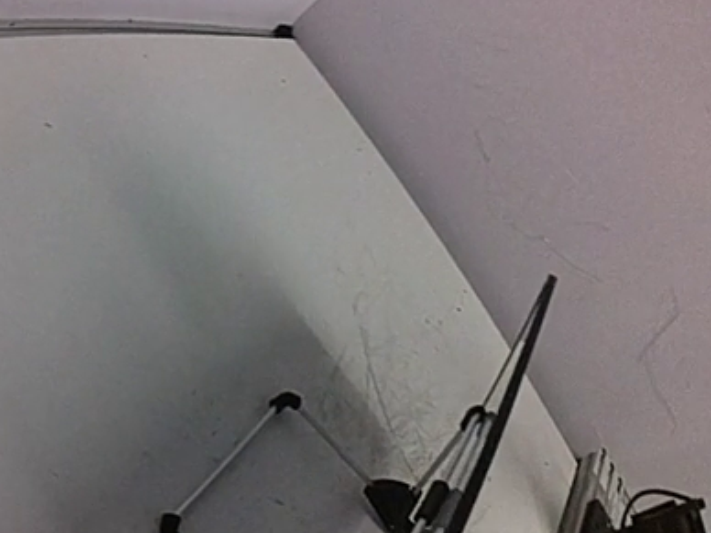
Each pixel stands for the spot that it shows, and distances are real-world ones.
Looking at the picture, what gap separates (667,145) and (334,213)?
0.41 m

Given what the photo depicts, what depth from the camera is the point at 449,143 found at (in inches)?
31.73

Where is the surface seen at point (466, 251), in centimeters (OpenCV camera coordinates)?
(14.8, -2.0, 82.7)

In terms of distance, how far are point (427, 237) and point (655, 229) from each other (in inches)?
11.42

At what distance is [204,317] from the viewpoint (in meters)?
0.44

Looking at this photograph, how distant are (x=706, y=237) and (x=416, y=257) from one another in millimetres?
365

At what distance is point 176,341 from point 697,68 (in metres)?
0.65

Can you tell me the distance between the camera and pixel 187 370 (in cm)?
40.3

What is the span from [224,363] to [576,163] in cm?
52.2

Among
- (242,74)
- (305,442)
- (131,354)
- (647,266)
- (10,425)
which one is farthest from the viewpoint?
(647,266)

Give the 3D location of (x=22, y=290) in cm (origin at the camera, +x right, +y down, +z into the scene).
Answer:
(-20.0, 1.2, 33.9)

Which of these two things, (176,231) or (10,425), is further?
(176,231)

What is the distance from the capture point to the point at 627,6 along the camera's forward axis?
0.66 metres

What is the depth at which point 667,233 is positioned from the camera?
0.71 m

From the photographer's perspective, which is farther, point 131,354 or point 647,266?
point 647,266

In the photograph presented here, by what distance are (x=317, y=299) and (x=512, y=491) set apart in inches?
11.98

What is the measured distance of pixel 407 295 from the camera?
0.67 m

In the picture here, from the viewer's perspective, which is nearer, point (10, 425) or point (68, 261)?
point (10, 425)

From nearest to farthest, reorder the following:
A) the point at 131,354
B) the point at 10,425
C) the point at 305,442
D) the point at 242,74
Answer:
the point at 10,425
the point at 131,354
the point at 305,442
the point at 242,74

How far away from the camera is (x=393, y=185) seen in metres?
0.79

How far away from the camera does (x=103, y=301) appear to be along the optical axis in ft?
1.25

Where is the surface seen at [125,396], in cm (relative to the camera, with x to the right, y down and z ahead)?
(-13.9, 7.8, 35.5)

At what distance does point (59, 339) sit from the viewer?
34.1 centimetres
